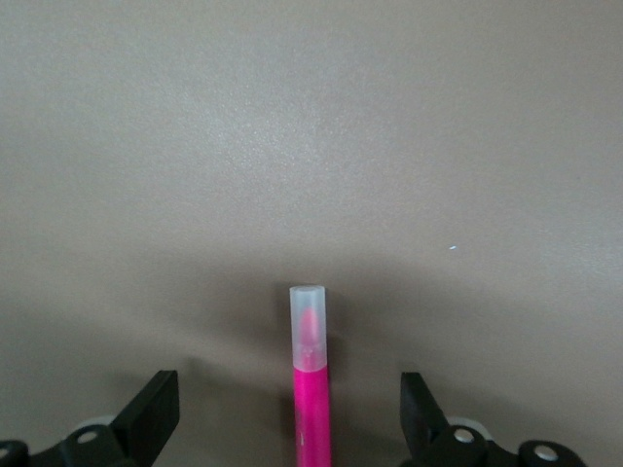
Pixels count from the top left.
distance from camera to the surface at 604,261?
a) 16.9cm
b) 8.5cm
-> a)
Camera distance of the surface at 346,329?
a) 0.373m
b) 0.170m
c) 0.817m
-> b)
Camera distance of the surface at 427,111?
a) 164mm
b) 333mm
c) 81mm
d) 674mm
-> a)
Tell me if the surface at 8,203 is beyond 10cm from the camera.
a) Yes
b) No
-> a)
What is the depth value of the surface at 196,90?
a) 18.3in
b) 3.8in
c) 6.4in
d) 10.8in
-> c)
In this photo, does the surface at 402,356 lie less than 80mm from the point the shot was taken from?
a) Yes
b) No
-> b)
